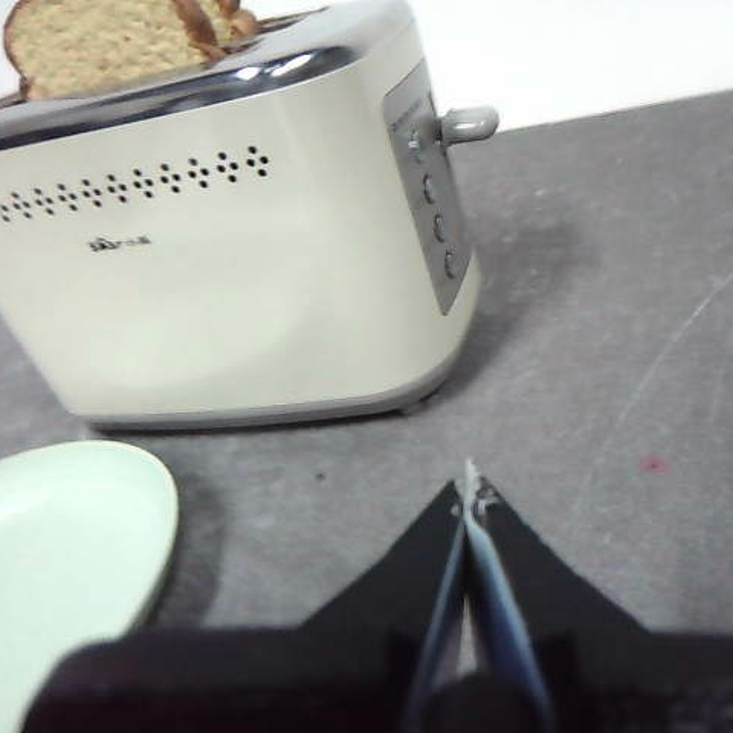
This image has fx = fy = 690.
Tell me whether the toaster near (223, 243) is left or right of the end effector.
left

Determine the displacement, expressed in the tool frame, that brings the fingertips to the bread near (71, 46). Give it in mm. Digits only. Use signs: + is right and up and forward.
-203, 97, 274

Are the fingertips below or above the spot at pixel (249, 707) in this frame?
Above

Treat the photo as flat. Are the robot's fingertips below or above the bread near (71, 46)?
Below

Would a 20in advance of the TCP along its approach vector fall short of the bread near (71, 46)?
No

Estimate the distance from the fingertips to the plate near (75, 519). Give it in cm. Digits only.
29.0

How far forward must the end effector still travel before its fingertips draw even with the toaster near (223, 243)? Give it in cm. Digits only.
19.1

